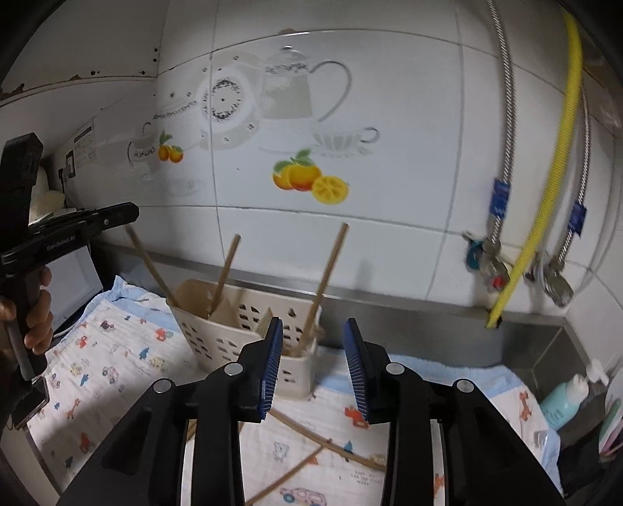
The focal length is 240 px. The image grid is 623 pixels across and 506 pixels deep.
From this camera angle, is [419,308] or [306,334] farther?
[419,308]

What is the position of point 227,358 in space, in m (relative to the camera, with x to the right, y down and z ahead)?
(-0.108, 0.121, 0.280)

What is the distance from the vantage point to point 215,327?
0.805 ft

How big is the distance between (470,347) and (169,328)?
1.810 feet

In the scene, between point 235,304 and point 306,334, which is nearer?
point 306,334

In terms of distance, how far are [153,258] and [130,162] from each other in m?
0.210

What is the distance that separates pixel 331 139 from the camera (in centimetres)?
25.7

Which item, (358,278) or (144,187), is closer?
(358,278)

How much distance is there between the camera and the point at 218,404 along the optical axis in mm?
59

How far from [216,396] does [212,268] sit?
0.362m

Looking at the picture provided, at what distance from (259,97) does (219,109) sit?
65mm

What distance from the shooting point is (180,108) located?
27.4 centimetres

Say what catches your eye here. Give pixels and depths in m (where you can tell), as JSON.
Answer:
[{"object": "printed cloth", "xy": [109, 350]}, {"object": "tiled wall", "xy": [389, 175], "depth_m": 0.260}]

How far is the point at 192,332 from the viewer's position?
27.8 centimetres

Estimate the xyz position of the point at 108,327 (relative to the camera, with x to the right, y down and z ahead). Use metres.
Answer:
(-0.451, 0.139, 0.379)

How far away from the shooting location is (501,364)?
31.0cm

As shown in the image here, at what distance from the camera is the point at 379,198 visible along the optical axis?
278 mm

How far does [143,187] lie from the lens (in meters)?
0.368
